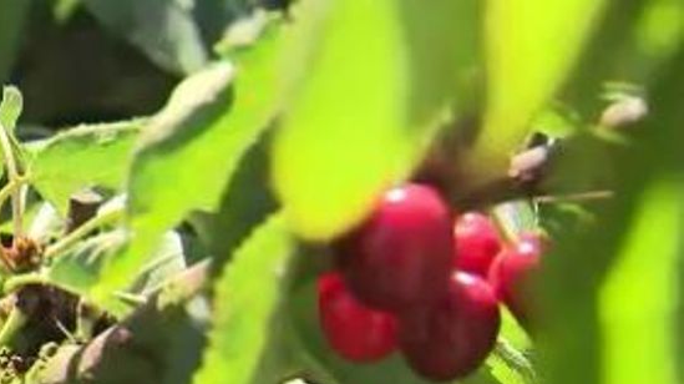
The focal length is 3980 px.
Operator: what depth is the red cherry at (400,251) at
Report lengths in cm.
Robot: 63.7 cm
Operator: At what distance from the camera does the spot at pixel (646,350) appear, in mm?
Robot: 554 mm
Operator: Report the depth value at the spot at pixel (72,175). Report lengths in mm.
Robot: 812 mm
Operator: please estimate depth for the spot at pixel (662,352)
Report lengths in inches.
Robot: 21.8 in
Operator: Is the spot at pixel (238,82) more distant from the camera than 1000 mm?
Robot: Nope
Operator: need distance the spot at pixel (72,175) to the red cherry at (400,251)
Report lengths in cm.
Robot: 18.2 cm
